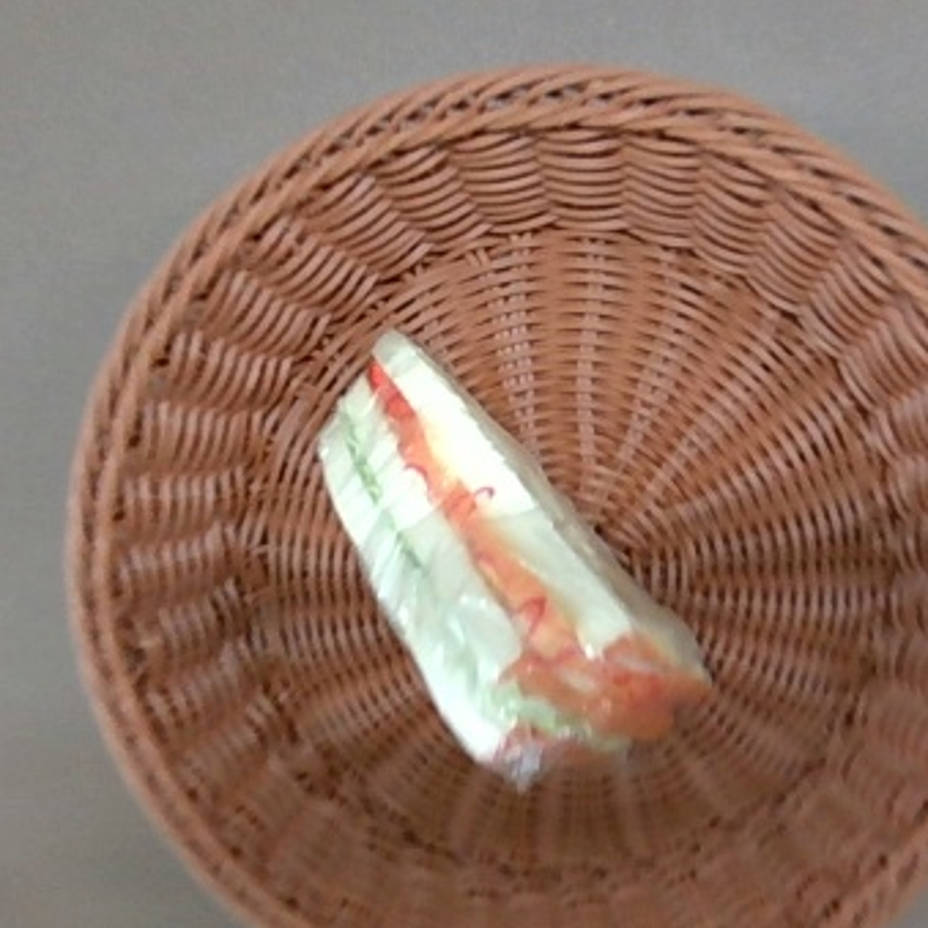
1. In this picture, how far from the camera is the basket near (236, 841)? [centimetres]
34.1 centimetres.
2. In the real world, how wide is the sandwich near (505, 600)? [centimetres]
5.6 centimetres.
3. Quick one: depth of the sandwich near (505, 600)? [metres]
0.253 metres.
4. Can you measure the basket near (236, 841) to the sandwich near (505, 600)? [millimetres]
149 millimetres.
